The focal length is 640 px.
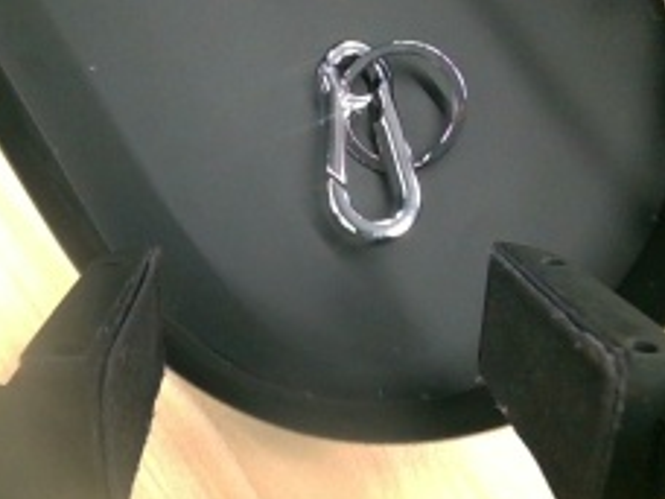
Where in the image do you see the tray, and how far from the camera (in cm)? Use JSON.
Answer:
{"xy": [129, 80], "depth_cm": 15.4}

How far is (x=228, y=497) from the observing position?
155mm

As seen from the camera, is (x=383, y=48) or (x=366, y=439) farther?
(x=383, y=48)

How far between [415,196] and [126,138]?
0.072m

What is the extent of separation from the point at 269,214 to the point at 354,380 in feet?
0.150

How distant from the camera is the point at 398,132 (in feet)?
0.510

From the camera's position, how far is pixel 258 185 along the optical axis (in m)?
0.156

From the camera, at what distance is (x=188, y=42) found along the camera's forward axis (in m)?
0.155

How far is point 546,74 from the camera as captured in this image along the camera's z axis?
0.530 ft

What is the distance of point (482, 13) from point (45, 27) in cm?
10.9

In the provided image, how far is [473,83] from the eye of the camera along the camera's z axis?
16.0 centimetres

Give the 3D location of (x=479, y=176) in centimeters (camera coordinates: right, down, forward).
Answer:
(3.6, -1.8, 16.0)

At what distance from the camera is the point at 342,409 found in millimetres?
149

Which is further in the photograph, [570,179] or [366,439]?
[570,179]

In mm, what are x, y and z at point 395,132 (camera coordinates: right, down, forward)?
(15, -28, 155)

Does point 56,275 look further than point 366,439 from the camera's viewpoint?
Yes

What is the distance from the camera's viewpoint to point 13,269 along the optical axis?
15.1 centimetres

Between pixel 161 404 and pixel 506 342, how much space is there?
0.299 ft
